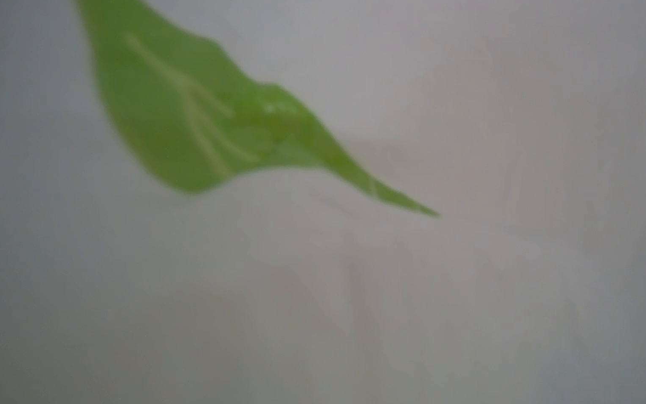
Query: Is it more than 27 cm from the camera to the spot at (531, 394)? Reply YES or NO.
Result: NO
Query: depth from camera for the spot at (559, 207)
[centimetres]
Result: Approximately 13.5 cm.
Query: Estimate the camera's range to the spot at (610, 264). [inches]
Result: It's about 4.7 in away.
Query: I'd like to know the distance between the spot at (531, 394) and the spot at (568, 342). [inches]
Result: It comes to 1.1 in.
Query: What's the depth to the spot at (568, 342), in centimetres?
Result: I'd estimate 11.8 cm.
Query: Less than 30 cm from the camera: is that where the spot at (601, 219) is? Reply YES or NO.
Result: YES
